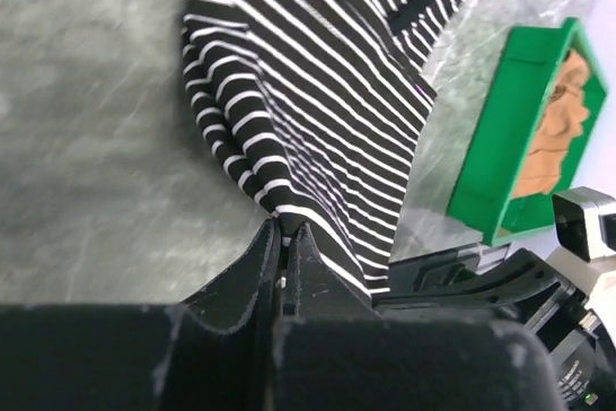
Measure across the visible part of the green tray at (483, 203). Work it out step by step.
Actual size ~ 24.2 cm
Opposite edges: (493, 245), (575, 18)
Size in pixels = sqrt((575 - 493)**2 + (245 - 18)**2) = 241 px
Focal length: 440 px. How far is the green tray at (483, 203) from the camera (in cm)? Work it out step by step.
Depth = focal length * actual size / size in pixels = 440 * 24.2 / 241 = 44.2 cm
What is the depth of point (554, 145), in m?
0.676
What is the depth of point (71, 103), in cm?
17.1
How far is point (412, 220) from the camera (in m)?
0.450
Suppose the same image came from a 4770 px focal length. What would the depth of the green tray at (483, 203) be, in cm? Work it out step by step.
Depth = focal length * actual size / size in pixels = 4770 * 24.2 / 241 = 479.0 cm
